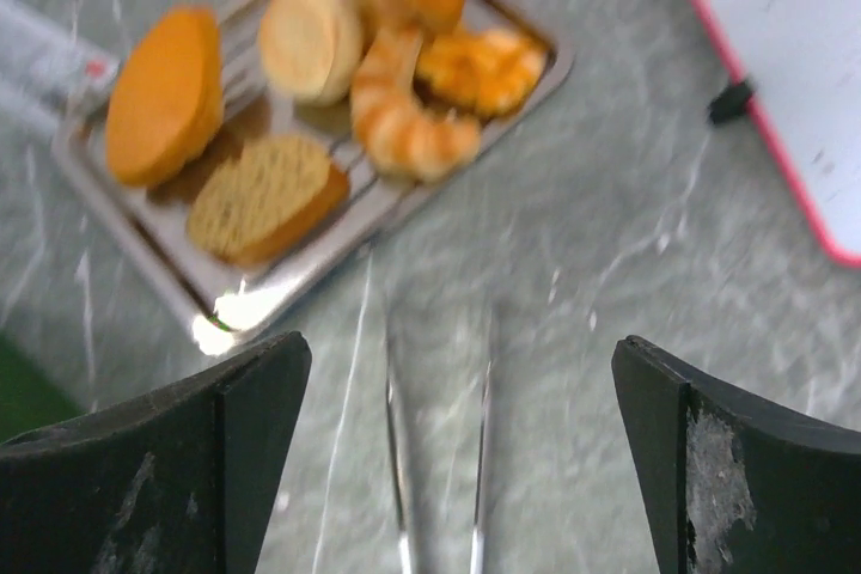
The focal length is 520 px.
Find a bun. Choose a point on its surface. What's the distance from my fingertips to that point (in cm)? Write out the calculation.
Where the fingertips would meet: pixel (460, 349), depth ≈ 14.9 cm
Bun: pixel (305, 42), depth ≈ 35.4 cm
Ahead = object depth - fingertip depth = 35.4 - 14.9 = 20.5 cm
Right of the fingertips ≈ -11.4 cm
Down from the fingertips ≈ -18.5 cm
Total distance = √(ahead² + right² + down²) = √(20.5² + (-11.4)² + (-18.5)²) = 29.9 cm
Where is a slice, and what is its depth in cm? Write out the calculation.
Pixel: (263, 191)
Opposite edges: (205, 250), (323, 147)
Apparent size = √((323 - 205)² + (250 - 147)²) = 157 px
Real size ≈ 10.7 cm
Distance from the camera = focal length × real size / apparent size = 520 × 10.7 / 157 = 35.4 cm
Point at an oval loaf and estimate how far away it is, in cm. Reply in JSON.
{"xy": [165, 96], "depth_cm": 35.8}
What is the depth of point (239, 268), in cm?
36.7
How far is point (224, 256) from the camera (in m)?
0.350
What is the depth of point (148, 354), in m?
0.355
